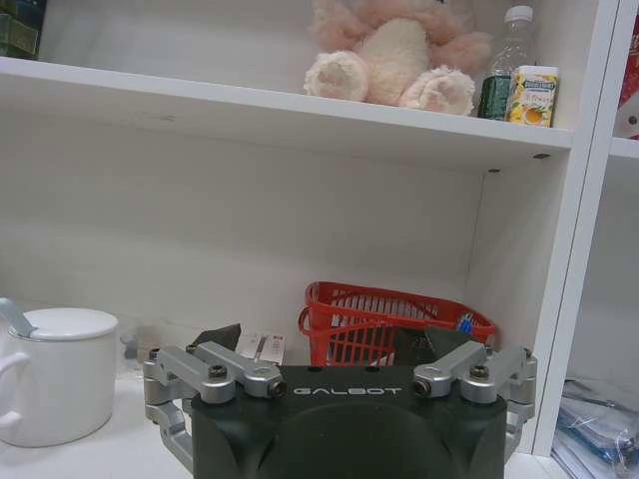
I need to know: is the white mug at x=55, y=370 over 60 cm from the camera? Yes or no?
No

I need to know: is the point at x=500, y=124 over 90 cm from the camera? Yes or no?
No

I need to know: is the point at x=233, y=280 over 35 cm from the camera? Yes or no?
Yes

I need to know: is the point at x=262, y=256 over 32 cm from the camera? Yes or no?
Yes

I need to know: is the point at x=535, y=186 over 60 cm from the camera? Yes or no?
No

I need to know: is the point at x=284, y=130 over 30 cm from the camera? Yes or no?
Yes

